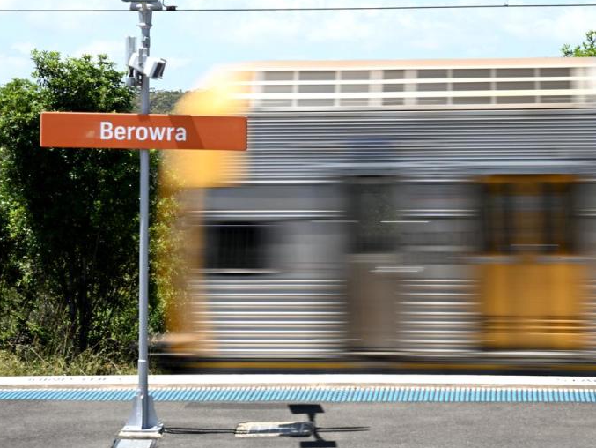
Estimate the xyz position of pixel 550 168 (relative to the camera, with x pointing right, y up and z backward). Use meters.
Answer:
(2.49, 0.54, -10.66)

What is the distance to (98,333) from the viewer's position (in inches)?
883

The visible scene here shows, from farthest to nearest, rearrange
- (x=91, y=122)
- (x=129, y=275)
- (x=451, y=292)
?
1. (x=129, y=275)
2. (x=451, y=292)
3. (x=91, y=122)

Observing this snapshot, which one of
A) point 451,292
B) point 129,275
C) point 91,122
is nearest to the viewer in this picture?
point 91,122

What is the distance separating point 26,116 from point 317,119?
11686 millimetres

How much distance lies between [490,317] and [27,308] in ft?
50.1

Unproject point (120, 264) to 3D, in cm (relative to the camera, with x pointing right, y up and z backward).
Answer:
(-367, -83, -2233)

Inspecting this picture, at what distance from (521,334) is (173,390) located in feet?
11.4

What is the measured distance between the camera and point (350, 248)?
1077cm

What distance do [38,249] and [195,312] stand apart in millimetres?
11030

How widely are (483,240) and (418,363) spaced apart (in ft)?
4.53

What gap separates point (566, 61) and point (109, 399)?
5.67m

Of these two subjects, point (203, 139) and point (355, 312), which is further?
point (355, 312)

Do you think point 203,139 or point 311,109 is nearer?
point 203,139

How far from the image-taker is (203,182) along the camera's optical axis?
436 inches

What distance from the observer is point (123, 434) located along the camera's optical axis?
8.37 meters

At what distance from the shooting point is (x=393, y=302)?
10.7 metres

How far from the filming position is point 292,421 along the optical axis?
8.72 meters

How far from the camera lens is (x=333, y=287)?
10.8 metres

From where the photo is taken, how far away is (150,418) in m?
8.54

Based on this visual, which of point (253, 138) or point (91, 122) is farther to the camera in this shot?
point (253, 138)

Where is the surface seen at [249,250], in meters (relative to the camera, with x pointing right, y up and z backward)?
(-0.49, -0.27, -10.91)

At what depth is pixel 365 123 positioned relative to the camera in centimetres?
1092
